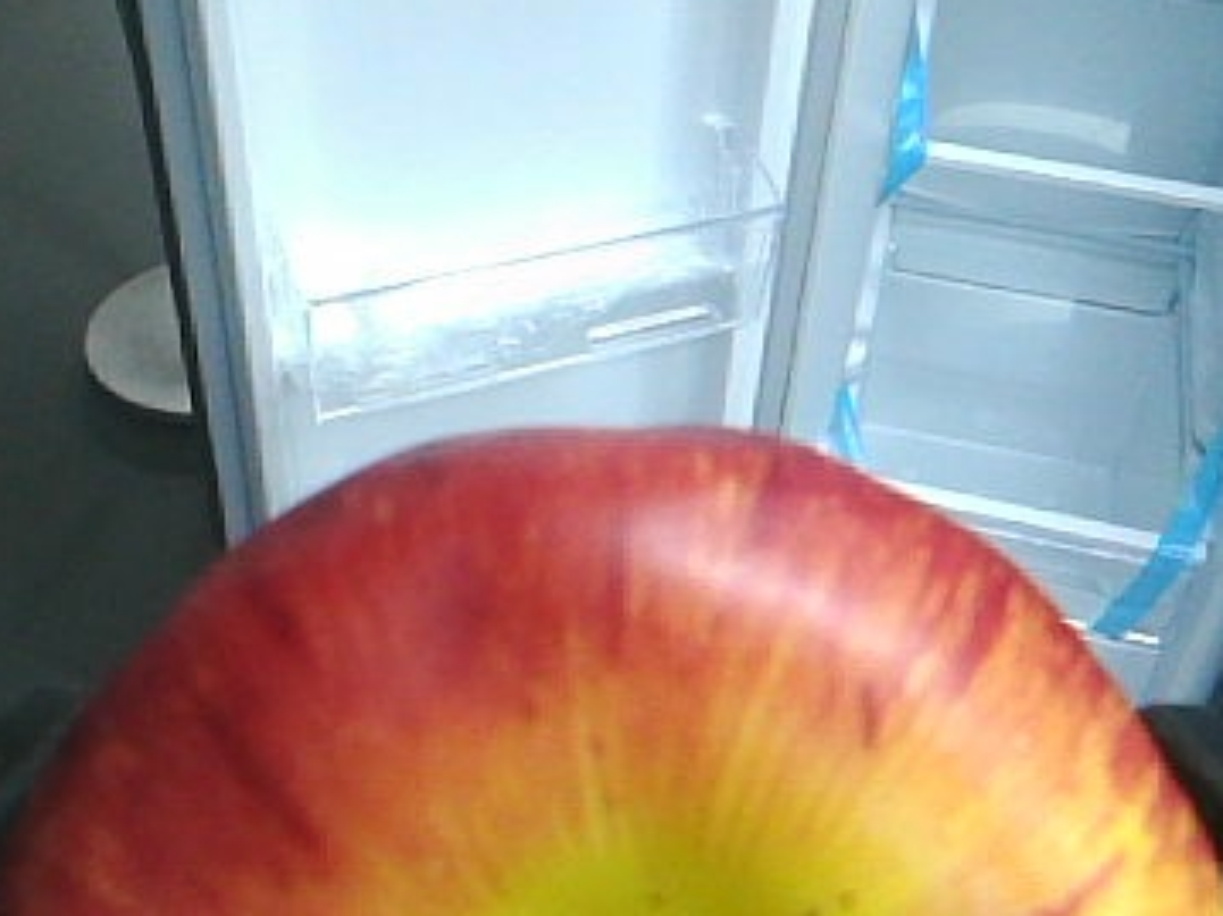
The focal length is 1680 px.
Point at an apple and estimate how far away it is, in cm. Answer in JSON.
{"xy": [614, 846], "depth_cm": 8.5}
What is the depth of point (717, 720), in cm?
8.6
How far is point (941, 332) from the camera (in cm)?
157.4
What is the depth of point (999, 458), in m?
1.523
